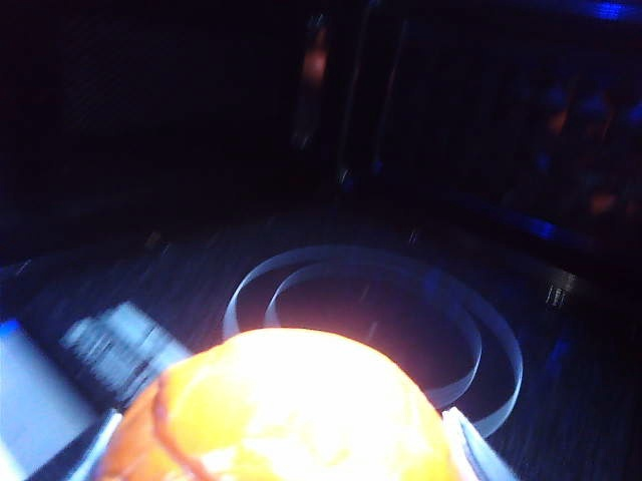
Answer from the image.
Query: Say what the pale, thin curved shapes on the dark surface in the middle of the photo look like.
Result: They look like two pale rings or loops, one inside the other.
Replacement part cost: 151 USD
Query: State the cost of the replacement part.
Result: The replacement part costs 151 USD.
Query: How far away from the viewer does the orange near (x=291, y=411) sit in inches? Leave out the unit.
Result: 3
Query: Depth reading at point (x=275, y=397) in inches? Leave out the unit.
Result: 3
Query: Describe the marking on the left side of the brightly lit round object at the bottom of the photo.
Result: A darker reddish-brown curved line runs down its left side.
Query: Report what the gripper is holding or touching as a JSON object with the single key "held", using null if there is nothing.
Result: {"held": "rounded orange object"}
